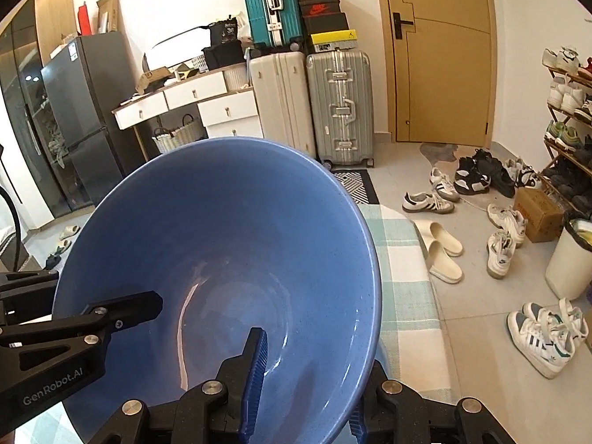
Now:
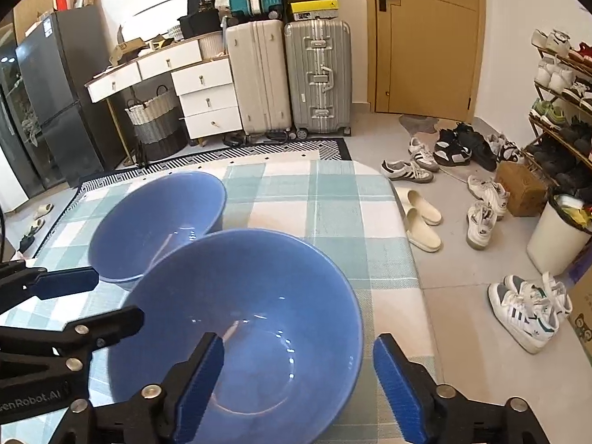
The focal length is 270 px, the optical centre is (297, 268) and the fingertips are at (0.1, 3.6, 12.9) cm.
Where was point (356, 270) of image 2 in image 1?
[386, 313]
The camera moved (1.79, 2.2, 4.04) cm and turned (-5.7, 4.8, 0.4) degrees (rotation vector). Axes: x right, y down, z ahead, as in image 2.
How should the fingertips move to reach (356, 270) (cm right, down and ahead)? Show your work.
Same point in image 1: (386, 313)
Lens distortion: too large to triangulate
Estimated depth ≈ 31.5 cm
Right of the camera = (x − centre x) × depth ÷ focal length = (356 − 297) × 31.5 ÷ 270 = 6.9 cm
Down from the camera = (y − centre y) × depth ÷ focal length = (270 − 268) × 31.5 ÷ 270 = 0.2 cm
From the fingertips = (right, down, depth) − fingertips = (6.9, 0.2, 31.5) − (0.1, 3.6, 12.9) = (6.8, -3.4, 18.6) cm
Between the fingers? no
